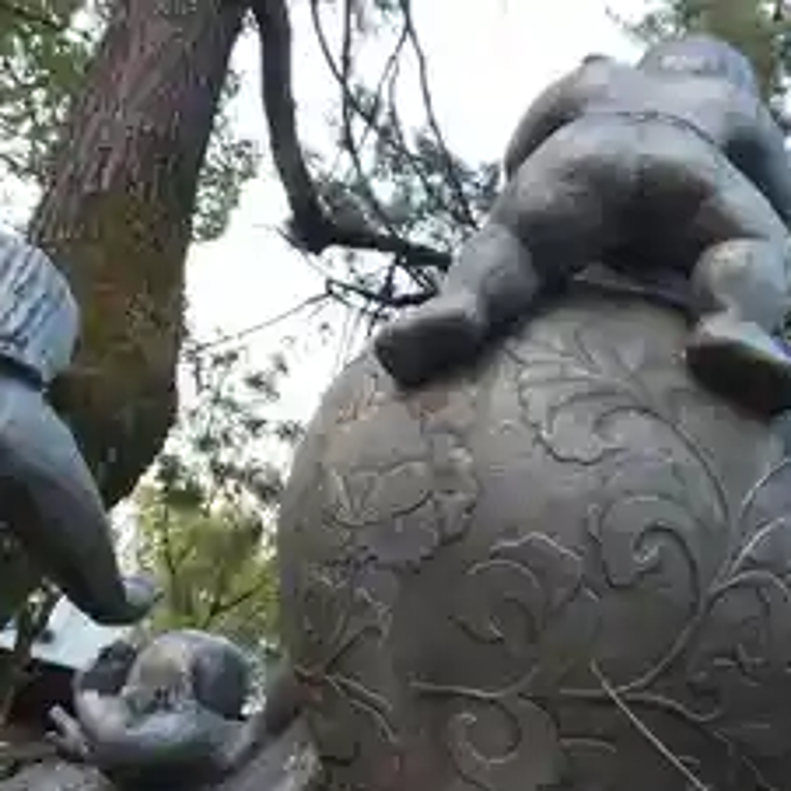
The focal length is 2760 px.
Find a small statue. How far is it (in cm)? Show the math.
Position in the image: (638, 211)
Edges: (376, 341), (789, 166)
Span in pixels = √((789 − 376)² + (341 − 166)²) = 449 px
Physical span ≈ 75.0 cm
Depth = focal length × physical span ÷ span in pixels = 2760 × 75.0 ÷ 449 = 461.0 cm
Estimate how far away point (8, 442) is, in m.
4.79
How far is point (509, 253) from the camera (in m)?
4.61
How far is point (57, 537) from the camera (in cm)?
491.9
